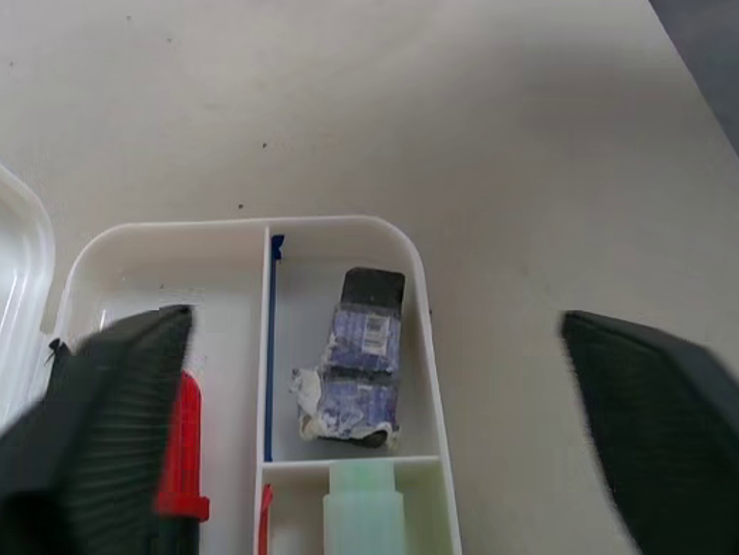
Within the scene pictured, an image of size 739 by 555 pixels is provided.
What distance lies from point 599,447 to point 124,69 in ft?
0.655

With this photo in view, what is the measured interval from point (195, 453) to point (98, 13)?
19.1 centimetres

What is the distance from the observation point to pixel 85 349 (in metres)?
0.075

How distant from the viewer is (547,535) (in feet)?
0.372

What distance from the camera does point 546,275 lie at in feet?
0.499

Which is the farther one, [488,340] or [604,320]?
[488,340]

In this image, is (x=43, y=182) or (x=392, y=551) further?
(x=43, y=182)

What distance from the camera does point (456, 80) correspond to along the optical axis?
19.7cm

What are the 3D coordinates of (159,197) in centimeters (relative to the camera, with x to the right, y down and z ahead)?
(-6.4, -2.5, 16.7)

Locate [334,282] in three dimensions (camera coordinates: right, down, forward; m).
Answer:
(-0.010, 0.001, 0.151)

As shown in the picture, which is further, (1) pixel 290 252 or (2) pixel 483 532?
(1) pixel 290 252

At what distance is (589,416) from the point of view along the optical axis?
94 mm

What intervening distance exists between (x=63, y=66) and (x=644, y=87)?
21.1 centimetres

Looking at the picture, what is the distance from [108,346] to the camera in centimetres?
7.5

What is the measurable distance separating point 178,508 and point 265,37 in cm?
17.1

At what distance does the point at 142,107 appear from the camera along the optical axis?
191mm

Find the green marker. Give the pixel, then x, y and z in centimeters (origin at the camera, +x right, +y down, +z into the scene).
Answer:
(368, 545), at (0.0, 5.3, 10.8)

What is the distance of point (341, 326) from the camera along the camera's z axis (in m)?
0.141
